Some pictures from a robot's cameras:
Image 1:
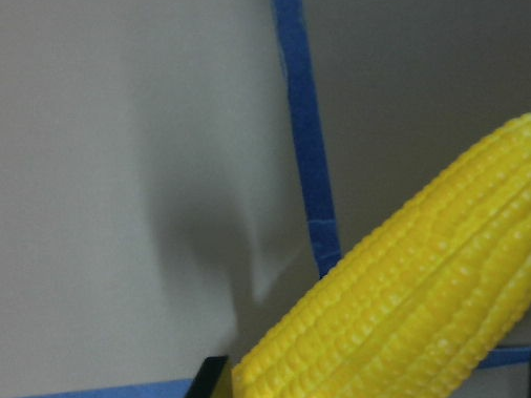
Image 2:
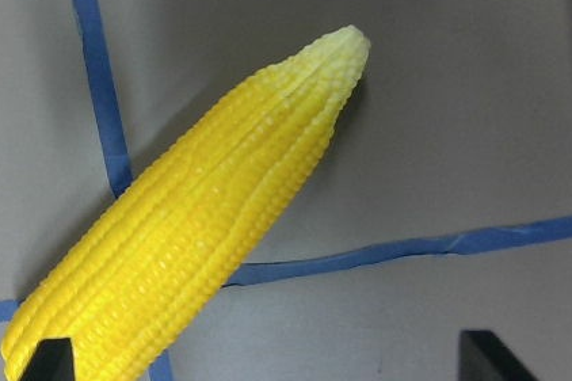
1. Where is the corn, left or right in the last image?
Left
